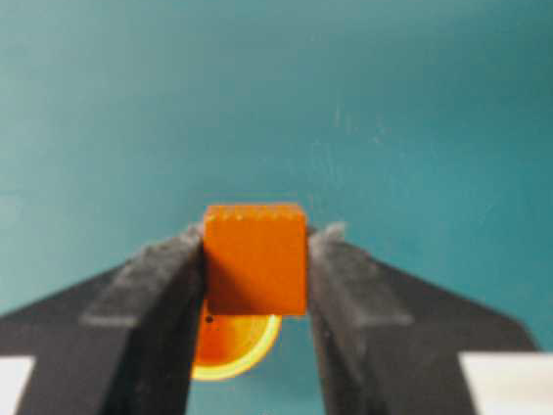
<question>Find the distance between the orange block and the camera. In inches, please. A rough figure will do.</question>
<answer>5 inches or so.</answer>
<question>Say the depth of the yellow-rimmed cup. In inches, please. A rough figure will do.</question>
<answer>Maybe 11 inches.</answer>
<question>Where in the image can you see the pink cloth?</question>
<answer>This image doesn't seem to have a pink cloth in it.</answer>
